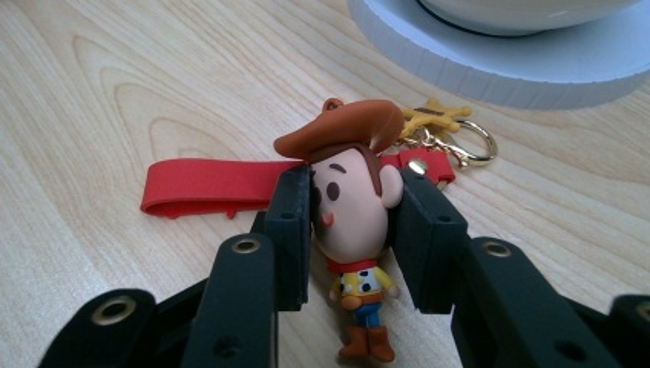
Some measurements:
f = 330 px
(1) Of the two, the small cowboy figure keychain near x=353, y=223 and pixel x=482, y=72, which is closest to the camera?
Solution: the small cowboy figure keychain near x=353, y=223
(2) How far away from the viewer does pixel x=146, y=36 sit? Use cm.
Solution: 16.6 centimetres
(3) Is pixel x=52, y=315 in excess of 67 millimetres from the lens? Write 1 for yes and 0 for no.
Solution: 1
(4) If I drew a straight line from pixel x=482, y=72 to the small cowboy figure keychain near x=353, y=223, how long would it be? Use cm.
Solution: 9.6 centimetres
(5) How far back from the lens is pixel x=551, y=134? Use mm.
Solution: 138 millimetres
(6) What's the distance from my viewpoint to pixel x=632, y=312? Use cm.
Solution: 5.6 centimetres
